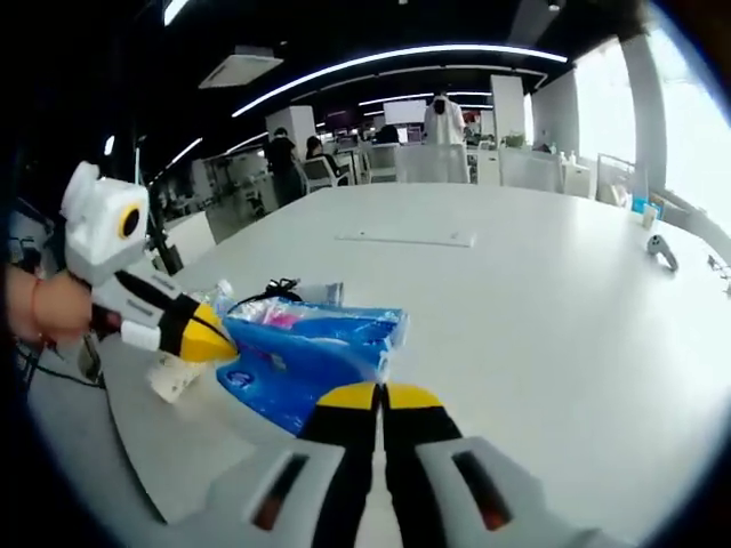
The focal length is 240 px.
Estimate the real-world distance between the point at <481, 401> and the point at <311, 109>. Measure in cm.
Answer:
638.0
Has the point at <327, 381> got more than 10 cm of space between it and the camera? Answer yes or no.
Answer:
yes
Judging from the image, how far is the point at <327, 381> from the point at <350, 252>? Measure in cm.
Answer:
34.0
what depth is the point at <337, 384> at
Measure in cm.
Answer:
13.6
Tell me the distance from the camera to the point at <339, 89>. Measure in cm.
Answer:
441.0
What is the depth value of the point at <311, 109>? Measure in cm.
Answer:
464.9
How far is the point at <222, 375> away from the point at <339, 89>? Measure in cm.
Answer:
631.4
